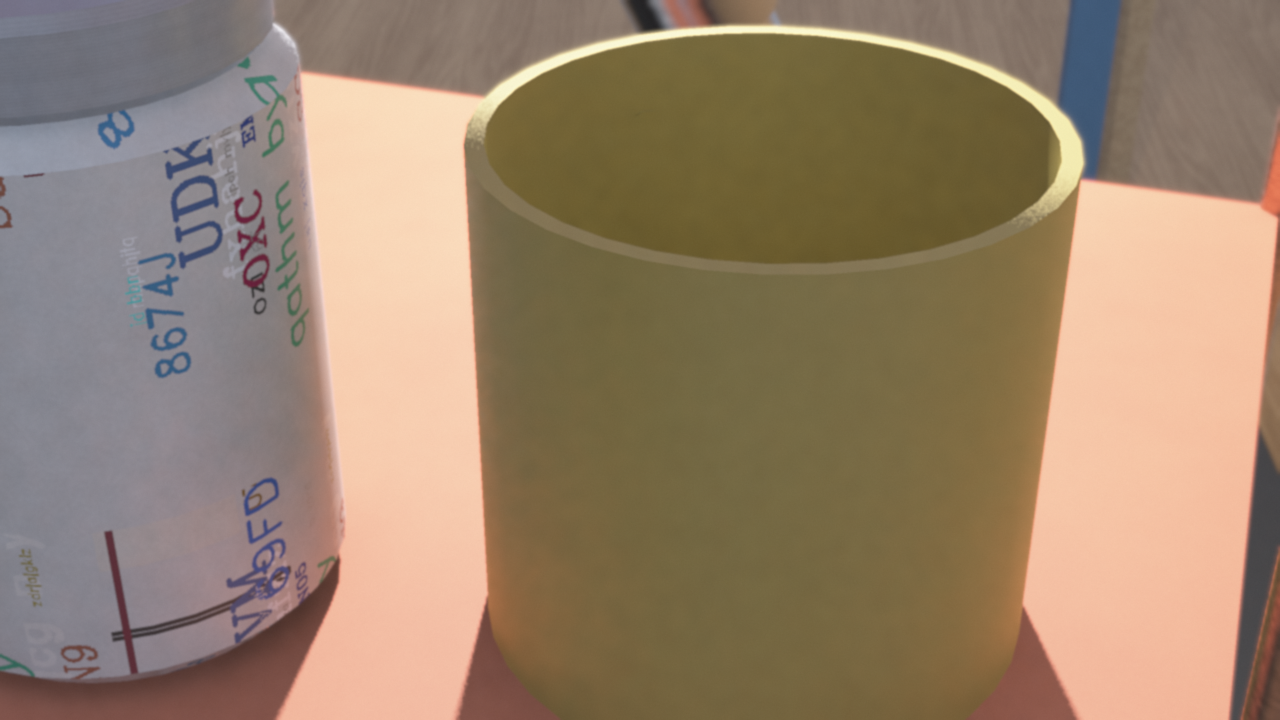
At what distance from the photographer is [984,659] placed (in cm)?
27.8

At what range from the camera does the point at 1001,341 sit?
0.245 metres

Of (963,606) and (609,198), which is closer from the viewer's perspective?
(963,606)

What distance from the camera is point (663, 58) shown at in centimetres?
30.1

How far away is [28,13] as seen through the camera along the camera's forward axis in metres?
0.233

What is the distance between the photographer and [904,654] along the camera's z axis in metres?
0.263

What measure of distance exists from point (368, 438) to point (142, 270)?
106 mm

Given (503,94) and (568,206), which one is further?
(568,206)

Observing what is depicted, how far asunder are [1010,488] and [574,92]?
0.315ft

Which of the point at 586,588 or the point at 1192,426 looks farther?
the point at 1192,426

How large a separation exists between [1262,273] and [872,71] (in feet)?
0.507

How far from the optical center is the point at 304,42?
13.156 ft

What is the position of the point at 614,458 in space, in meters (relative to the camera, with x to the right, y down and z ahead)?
(-0.004, 0.014, 0.248)

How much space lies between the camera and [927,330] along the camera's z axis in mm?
235

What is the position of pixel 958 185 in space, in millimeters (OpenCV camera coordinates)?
(53, -29, 298)

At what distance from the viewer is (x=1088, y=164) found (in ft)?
9.782

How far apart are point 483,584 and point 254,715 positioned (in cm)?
4.8
